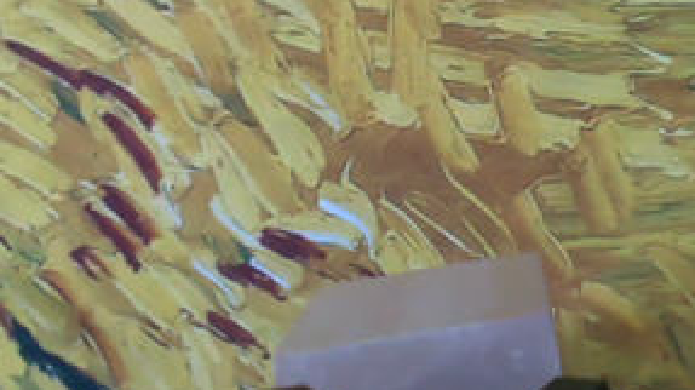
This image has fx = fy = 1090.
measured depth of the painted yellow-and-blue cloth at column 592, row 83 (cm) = 37.4
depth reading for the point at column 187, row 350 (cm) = 42.0
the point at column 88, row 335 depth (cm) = 42.6
